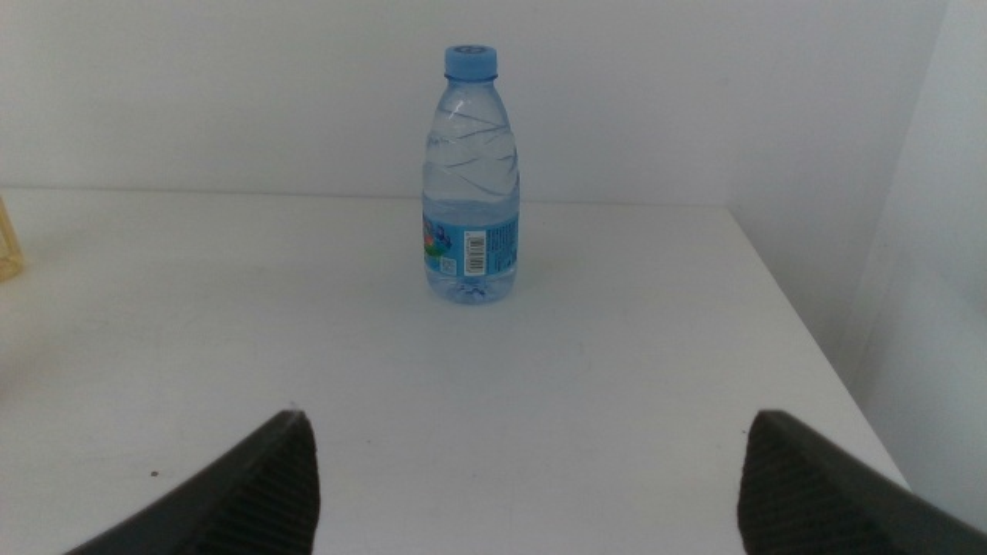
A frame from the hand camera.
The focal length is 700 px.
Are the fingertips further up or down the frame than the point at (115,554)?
up
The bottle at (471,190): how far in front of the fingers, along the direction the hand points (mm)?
335
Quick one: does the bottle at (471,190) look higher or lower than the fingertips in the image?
higher
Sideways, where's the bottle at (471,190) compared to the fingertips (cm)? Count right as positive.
-2
